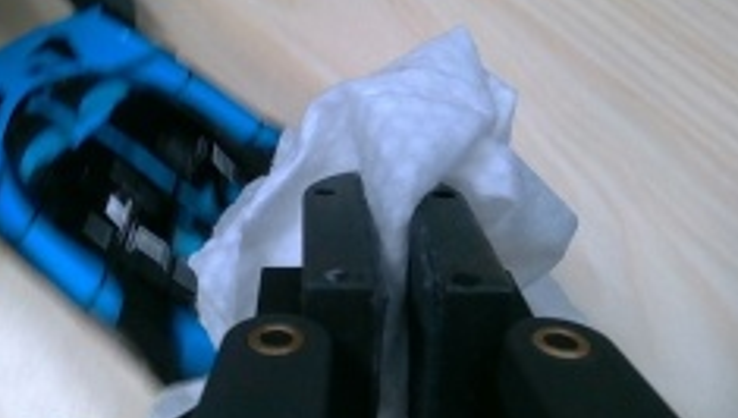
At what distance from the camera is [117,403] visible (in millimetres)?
160

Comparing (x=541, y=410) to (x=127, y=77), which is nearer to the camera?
(x=541, y=410)

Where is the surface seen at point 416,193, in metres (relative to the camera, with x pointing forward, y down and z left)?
(0.096, -0.002, -0.006)

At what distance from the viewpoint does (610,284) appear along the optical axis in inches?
6.85

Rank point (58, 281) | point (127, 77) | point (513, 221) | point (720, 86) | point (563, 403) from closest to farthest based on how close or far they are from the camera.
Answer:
1. point (563, 403)
2. point (513, 221)
3. point (58, 281)
4. point (127, 77)
5. point (720, 86)

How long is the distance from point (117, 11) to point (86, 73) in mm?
26

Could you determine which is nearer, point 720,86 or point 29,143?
point 29,143

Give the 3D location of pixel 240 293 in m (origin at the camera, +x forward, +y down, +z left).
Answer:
(0.104, 0.013, 0.020)

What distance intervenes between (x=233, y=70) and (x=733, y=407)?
0.16m

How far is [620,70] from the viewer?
0.20 meters

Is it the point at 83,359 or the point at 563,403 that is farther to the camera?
the point at 83,359

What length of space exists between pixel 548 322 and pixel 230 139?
11.2cm

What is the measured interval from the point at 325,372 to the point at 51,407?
0.12m

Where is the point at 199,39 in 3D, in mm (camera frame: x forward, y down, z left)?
(210, -54, 54)

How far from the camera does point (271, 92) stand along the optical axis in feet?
0.66

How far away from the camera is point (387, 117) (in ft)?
0.32

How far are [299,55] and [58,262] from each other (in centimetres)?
9.5

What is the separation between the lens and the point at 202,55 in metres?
0.21

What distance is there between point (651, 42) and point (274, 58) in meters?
0.11

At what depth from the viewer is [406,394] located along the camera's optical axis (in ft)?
0.29

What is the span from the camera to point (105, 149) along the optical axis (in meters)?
0.17

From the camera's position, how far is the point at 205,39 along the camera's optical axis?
0.21 meters

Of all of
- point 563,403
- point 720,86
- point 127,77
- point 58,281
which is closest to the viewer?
point 563,403
